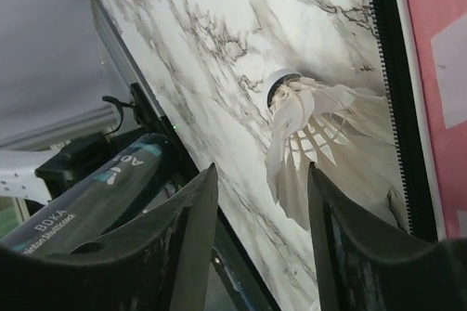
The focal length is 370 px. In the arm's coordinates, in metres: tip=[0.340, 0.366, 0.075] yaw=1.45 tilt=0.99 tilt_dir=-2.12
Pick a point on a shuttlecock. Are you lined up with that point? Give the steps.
Shuttlecock: at (335, 127)
Where the gripper would land, going straight down: (274, 168)
Error right in the image ~ -0.011 m (measured parallel to the ground, though from here the point appears right of the landing spot)
Error up in the image ~ -0.001 m
Image right, in the arm's axes = (cos(yaw), sin(yaw)) = (cos(1.45), sin(1.45)) = (0.121, 0.993)
Image up, in the arm's axes = (-sin(yaw), cos(yaw)) = (-0.993, 0.121)
Move = error right * image right + error up * image up = -0.011 * (0.121, 0.993) + (-0.001) * (-0.993, 0.121) = (0.000, -0.011) m
Target = tip + move = (0.340, 0.366) + (0.000, -0.011) = (0.340, 0.355) m
Length of the move = sqrt(0.000**2 + (-0.011)**2) = 0.011 m
Lined up (within 0.02 m)? 0.011 < 0.02, so yes
